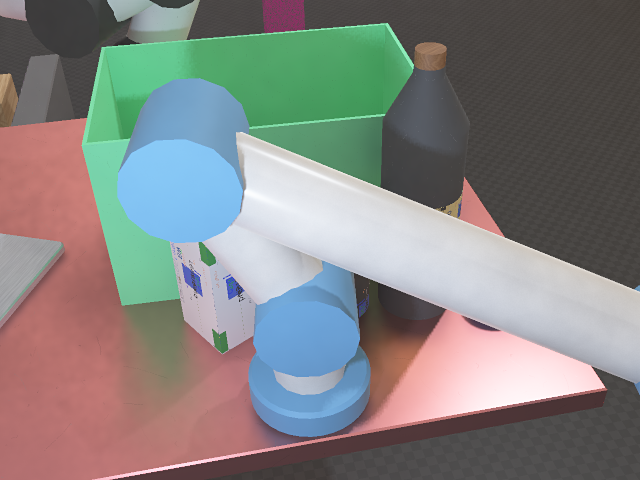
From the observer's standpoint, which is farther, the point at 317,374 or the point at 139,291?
the point at 139,291

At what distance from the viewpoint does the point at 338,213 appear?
577 millimetres

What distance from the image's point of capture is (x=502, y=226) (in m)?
2.117

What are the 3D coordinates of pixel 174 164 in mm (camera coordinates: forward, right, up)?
(548, -107, 56)

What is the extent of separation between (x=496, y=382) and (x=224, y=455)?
0.290 meters

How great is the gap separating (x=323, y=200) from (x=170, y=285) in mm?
368

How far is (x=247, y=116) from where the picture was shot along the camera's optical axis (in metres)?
1.051

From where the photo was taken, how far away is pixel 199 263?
2.497ft

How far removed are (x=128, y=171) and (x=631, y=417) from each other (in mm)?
1359

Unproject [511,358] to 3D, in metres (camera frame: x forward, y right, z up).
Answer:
(0.806, 0.208, -0.129)

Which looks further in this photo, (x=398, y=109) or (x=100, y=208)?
(x=100, y=208)

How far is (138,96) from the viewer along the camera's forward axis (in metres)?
1.008

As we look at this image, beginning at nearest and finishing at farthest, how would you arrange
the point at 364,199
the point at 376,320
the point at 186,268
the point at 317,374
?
the point at 364,199
the point at 317,374
the point at 186,268
the point at 376,320

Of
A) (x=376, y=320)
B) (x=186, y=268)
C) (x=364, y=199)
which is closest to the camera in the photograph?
(x=364, y=199)

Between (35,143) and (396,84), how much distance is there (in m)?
0.616

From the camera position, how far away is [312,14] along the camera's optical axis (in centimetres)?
349.8

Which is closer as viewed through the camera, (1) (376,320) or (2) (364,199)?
(2) (364,199)

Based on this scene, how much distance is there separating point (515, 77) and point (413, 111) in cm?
233.5

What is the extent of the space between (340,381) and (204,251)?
0.187m

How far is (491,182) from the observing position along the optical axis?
2.302 meters

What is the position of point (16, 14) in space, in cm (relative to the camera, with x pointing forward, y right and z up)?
(105.1, -43.0, 31.9)

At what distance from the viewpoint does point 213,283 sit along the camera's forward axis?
29.96 inches

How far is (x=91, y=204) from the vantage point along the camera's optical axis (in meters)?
1.068
